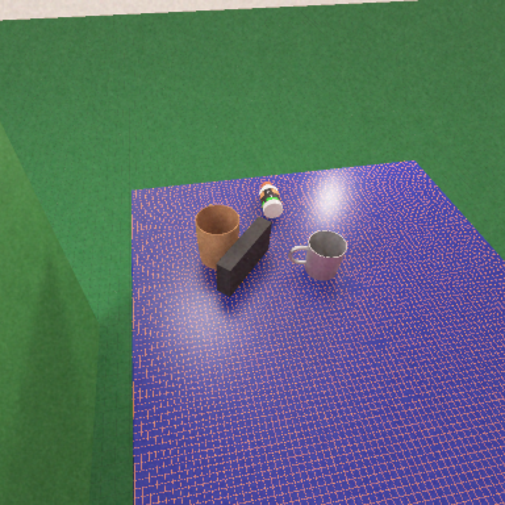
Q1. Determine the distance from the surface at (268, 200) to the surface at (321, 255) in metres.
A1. 0.240 m

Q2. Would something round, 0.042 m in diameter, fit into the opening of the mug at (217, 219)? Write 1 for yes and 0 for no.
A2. 1

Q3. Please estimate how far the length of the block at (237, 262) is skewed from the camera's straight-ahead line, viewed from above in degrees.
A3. 28°

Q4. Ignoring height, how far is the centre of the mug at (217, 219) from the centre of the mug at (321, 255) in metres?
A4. 0.241 m

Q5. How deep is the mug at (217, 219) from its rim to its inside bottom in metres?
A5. 0.113 m

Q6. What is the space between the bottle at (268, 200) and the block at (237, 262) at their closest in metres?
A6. 0.092 m

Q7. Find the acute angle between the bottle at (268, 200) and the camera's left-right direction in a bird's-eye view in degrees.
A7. 82°

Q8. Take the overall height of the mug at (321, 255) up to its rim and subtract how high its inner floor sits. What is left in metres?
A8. 0.077 m

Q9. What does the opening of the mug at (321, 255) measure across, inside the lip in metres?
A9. 0.079 m

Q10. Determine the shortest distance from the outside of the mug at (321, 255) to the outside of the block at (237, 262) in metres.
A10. 0.061 m

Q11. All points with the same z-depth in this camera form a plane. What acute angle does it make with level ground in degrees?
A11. 42°

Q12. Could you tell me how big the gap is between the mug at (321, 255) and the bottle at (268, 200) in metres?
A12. 0.149 m

